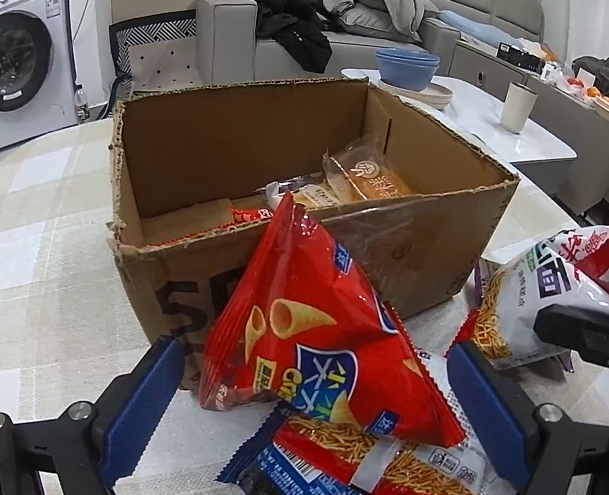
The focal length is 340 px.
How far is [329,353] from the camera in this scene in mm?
123

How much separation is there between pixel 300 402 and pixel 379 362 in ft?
0.11

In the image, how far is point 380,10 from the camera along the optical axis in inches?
83.66

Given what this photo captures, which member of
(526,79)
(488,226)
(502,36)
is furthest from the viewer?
(502,36)

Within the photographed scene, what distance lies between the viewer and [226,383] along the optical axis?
139 mm

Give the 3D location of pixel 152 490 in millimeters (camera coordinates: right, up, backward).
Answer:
(-100, -156, -164)

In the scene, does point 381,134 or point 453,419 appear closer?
point 453,419

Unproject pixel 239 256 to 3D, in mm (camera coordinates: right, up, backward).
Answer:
(-27, -4, -141)

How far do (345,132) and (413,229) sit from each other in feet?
0.68

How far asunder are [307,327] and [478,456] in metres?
0.11

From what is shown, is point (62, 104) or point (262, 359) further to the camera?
point (62, 104)

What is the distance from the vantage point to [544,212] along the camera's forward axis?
44.1cm

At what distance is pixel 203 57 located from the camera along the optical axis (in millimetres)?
1770

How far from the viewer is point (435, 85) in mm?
942

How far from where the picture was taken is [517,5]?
287.6 centimetres

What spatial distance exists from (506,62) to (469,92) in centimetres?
55.0

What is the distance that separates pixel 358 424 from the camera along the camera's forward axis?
12.4 cm

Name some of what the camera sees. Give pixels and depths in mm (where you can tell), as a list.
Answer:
- washing machine (14, 61)
- blue bowl (406, 67): 780 mm
- checked cloth (20, 250)
- open cardboard box (191, 156): 306 mm
- red corn-snack bag (308, 341): 122 mm
- white side table (508, 141): 931 mm
